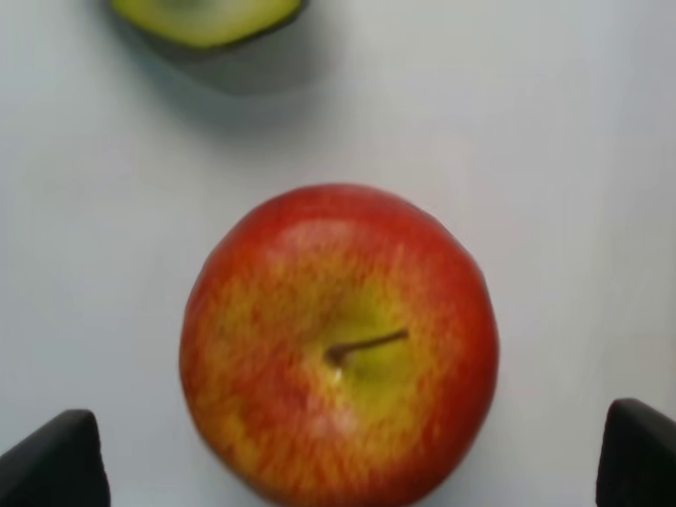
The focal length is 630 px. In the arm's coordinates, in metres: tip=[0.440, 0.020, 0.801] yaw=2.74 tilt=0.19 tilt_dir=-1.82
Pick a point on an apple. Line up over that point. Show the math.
Apple: at (338, 344)
Where the gripper would land: (359, 384)
Error right in the picture ≈ -0.004 m
Error up in the picture ≈ 0.007 m
Picture right, in the arm's axes = (cos(yaw), sin(yaw)) = (cos(2.74), sin(2.74)) = (-0.920, 0.391)
Picture up, in the arm's axes = (-sin(yaw), cos(yaw)) = (-0.391, -0.920)
Move = error right × picture right + error up × picture up = -0.004 × (-0.920, 0.391) + 0.007 × (-0.391, -0.920) = (0.001, -0.008) m
Goal = tip + move = (0.440, 0.020) + (0.001, -0.008) = (0.441, 0.012) m
Distance to move = √(0.001² + (-0.008)²) = 0.008 m
Lined up before moving (within 0.02 m)? 0.008 < 0.02, so yes
